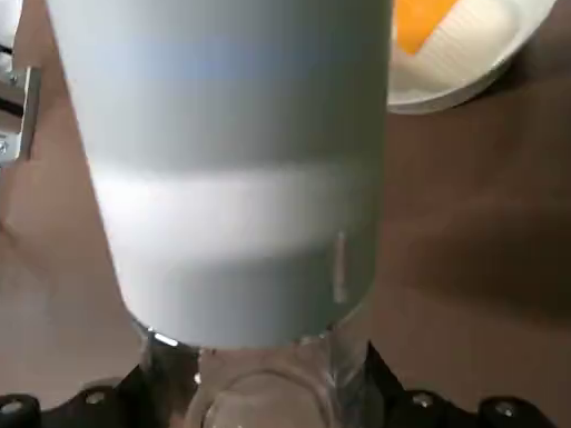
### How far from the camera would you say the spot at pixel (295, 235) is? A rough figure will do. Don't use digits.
Eight centimetres

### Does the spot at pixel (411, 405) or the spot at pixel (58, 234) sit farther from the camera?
The spot at pixel (58, 234)

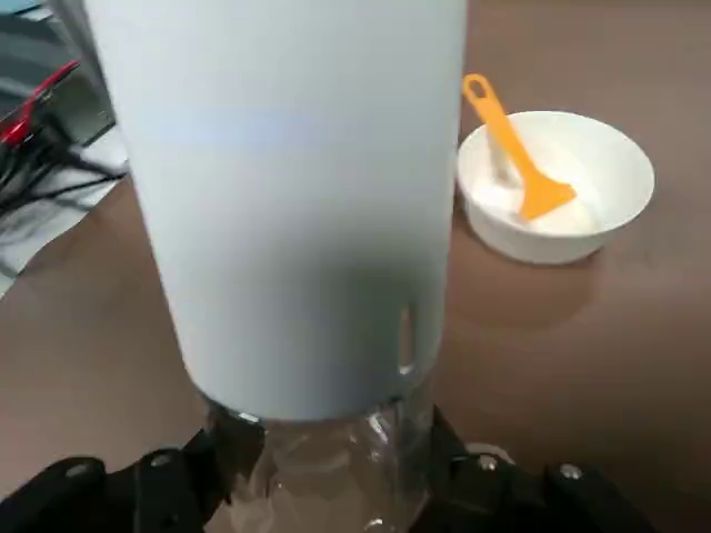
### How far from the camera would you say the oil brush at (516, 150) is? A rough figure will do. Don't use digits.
Thirty centimetres

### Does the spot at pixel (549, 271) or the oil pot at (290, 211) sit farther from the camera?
The spot at pixel (549, 271)

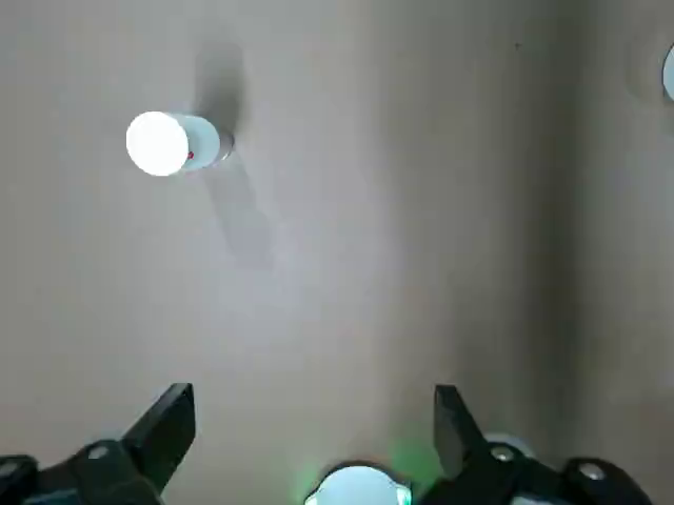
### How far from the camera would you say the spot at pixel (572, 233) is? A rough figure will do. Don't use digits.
Sixty centimetres

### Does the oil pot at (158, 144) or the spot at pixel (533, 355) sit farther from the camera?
The spot at pixel (533, 355)

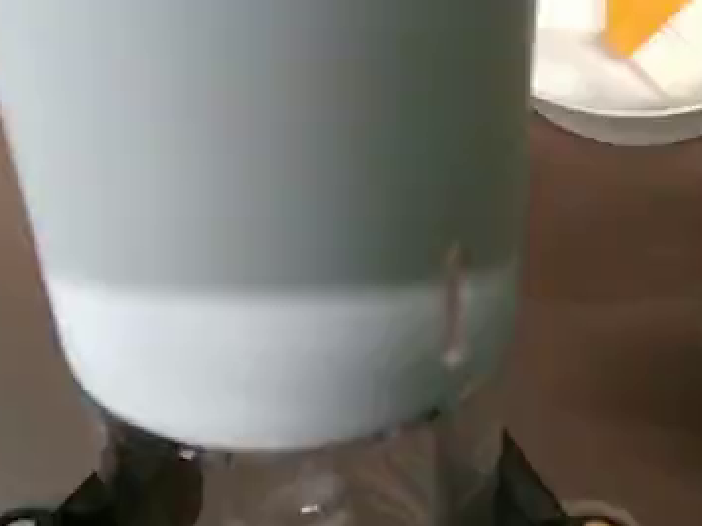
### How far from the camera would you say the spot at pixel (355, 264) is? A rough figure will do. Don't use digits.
Eight centimetres

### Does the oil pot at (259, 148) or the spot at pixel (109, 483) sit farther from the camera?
The spot at pixel (109, 483)

